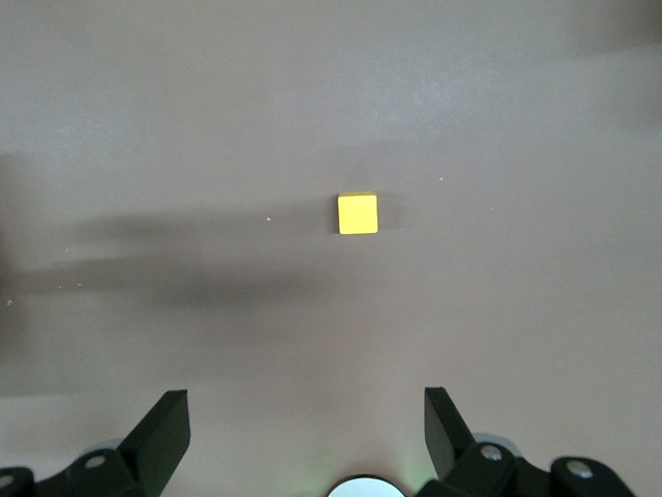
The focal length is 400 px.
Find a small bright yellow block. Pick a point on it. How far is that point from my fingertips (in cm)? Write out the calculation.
Where the fingertips would meet: pixel (307, 396), depth ≈ 16.4 cm
Small bright yellow block: pixel (357, 207), depth ≈ 51.7 cm
Forward = object depth − fingertip depth = 51.7 − 16.4 = 35.3 cm
Right of the fingertips ≈ 4.1 cm
Down from the fingertips ≈ -11.4 cm
Total distance = √(forward² + right² + down²) = √(35.3² + 4.1² + (-11.4)²) = 37.3 cm
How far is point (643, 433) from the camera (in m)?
0.63
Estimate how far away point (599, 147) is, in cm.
52.5
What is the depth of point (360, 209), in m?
0.52
